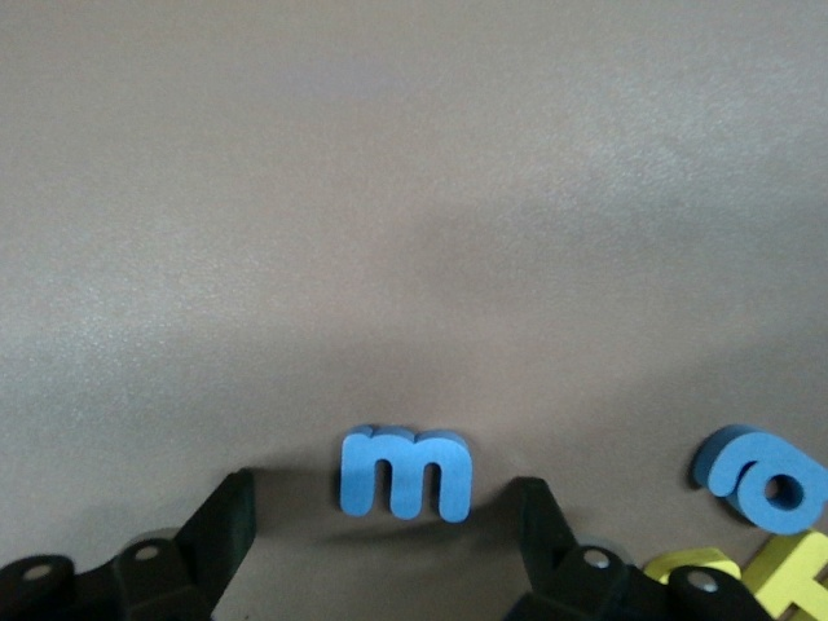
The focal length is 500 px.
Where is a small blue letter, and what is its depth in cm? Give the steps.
Pixel: (404, 475)
Endpoints: (340, 468), (471, 478)
Size in the image = √((471 - 340)² + (478 - 468)²) = 131 px
Real size ≈ 3.6 cm
Distance from the camera = focal length · real size / size in the image = 500 · 3.6 / 131 = 13.7 cm
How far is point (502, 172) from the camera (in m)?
0.14
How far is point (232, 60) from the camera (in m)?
0.14
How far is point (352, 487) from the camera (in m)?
0.14
